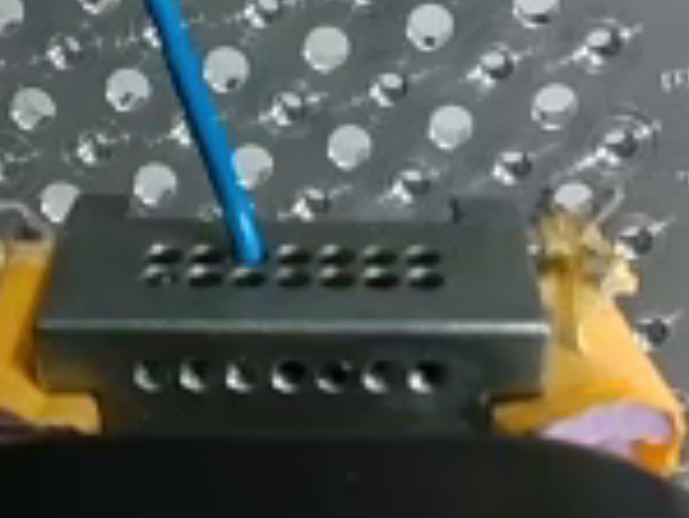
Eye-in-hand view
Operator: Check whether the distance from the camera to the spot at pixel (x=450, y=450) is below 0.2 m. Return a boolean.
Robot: True
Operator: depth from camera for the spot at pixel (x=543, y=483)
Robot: Around 9.0 cm
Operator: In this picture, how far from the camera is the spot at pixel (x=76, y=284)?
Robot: Around 13.0 cm
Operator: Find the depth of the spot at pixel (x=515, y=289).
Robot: Around 12.9 cm
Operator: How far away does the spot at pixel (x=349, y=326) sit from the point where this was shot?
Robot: Around 12.5 cm
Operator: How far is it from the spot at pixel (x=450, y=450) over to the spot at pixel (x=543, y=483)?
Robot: Around 0.6 cm
